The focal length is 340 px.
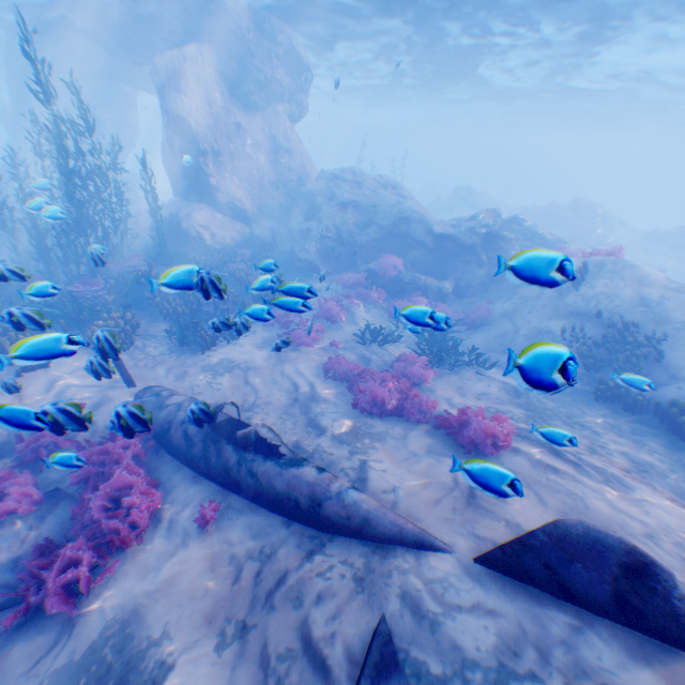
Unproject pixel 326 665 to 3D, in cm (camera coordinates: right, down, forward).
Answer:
(-15, 321, 341)

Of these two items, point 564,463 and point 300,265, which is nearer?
point 564,463

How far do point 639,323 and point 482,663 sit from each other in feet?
38.9

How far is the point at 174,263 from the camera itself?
1630 centimetres

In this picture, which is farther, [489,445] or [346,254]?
[346,254]

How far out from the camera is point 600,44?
19.3 meters

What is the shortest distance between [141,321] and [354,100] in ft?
137

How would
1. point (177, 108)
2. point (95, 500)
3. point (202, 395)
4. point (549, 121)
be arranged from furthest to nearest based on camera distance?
point (549, 121)
point (177, 108)
point (202, 395)
point (95, 500)

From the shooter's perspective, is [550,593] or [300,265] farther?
[300,265]

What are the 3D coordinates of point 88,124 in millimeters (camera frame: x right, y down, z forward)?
(-9173, -7860, 12359)

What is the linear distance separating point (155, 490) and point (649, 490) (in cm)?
859

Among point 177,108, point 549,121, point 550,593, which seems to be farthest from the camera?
point 549,121

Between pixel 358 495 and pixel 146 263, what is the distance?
45.8 ft

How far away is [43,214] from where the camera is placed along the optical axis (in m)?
9.06

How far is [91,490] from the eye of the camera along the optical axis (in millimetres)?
5926

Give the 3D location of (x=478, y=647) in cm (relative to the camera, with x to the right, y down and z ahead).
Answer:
(130, 291, 327)

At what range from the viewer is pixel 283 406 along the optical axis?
913 cm

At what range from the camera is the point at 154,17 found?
17953 mm

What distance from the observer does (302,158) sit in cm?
2152

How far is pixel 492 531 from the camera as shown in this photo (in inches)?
178

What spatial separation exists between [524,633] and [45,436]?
9.15 metres

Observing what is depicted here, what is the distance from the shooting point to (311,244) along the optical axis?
17578 millimetres

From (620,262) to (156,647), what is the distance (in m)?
16.2
